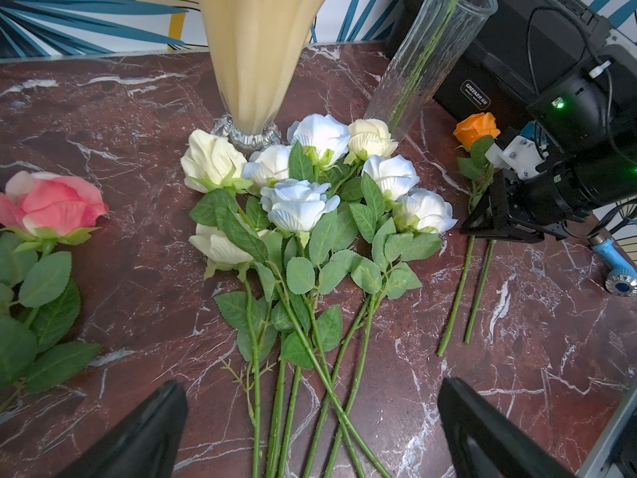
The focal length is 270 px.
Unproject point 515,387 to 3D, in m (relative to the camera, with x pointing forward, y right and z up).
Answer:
(0.348, 0.251, -0.178)

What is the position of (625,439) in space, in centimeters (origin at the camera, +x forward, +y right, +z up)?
(36.1, 40.3, -24.7)

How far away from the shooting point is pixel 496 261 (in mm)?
427

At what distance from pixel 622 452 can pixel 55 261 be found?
673mm

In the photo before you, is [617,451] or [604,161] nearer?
[604,161]

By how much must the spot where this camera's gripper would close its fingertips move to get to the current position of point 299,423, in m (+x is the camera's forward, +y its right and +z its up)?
(0.166, -0.016, -0.118)

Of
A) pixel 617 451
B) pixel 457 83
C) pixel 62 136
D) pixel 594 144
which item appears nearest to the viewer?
pixel 594 144

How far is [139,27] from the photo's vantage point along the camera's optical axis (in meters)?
0.38

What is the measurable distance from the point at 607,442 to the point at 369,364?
34.1 centimetres

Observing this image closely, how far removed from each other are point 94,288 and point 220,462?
192 millimetres

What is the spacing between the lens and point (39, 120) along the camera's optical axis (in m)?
0.30

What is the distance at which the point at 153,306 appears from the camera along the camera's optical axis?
0.865 feet

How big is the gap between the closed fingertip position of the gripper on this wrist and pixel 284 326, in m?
0.18

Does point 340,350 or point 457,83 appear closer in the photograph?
point 340,350

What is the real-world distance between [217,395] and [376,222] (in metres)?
0.25

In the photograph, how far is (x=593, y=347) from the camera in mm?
416

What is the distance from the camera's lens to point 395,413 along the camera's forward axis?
29.1cm

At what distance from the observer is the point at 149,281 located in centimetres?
27.2

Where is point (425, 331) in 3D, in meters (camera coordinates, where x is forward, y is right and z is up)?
(0.342, 0.135, -0.109)

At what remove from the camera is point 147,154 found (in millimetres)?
324

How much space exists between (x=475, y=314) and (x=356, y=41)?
1.868 ft

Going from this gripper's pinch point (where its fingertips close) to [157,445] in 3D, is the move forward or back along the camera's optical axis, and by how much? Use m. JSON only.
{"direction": "back", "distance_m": 0.017}

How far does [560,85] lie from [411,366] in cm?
30.7

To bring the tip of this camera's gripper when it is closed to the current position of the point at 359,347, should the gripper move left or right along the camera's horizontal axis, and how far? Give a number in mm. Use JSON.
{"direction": "right", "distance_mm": 49}

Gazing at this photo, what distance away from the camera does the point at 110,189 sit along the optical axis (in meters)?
0.30

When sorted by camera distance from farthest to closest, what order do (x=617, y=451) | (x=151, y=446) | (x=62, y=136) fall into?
1. (x=617, y=451)
2. (x=62, y=136)
3. (x=151, y=446)

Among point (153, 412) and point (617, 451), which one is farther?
point (617, 451)
